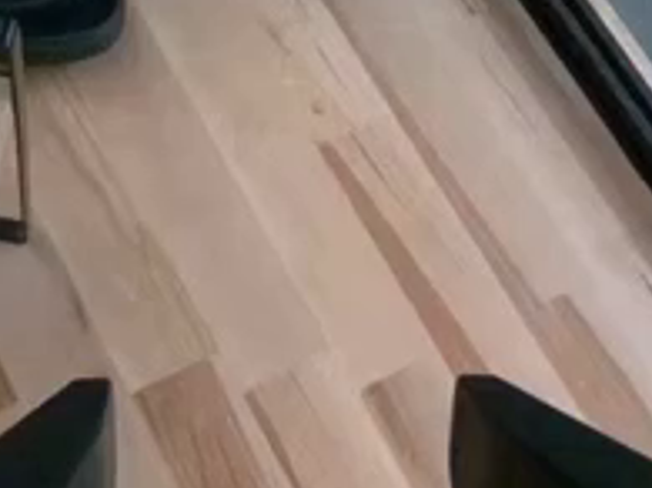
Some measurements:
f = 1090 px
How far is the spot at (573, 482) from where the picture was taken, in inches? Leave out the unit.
3.3
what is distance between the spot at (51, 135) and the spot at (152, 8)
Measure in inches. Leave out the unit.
3.4
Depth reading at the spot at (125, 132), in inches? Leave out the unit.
20.2
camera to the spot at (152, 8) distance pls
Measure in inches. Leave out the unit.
21.2
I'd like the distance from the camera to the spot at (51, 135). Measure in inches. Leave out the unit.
19.8
